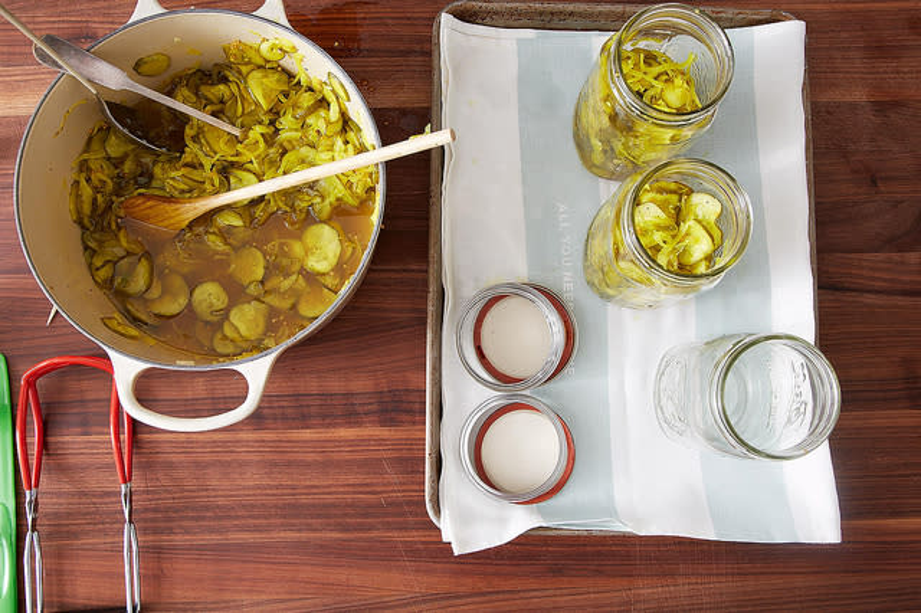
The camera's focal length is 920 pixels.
What distance separates the wooden spoon @ x=202, y=205 from the camera? Give it in mm. Number only.
707
Work out how far the surface at x=253, y=43 is from the camera's viewpoint. Give it in mm. Number only.
701
For this image, is the jar filled with pickles @ x=667, y=235 less than 400 mm away from the camera? Answer yes or no.
No
How far away does the glass mason jar @ x=747, y=396 sit from the point where this was shot? Give it in mm. Number only.
701
